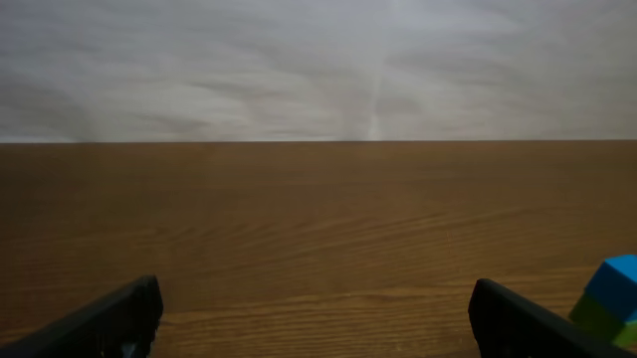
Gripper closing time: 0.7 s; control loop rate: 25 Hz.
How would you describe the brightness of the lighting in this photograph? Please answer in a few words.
Rather dim overall
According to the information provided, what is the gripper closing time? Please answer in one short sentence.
The gripper closing time is 0.7 s.
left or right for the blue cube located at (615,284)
Right, as far as I can tell.
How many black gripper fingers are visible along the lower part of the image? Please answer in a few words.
Two gripper fingers
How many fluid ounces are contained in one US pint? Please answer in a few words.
16 US fluid ounces
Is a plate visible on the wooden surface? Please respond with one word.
No
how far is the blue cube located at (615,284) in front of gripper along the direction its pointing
About 10.1 centimetres.
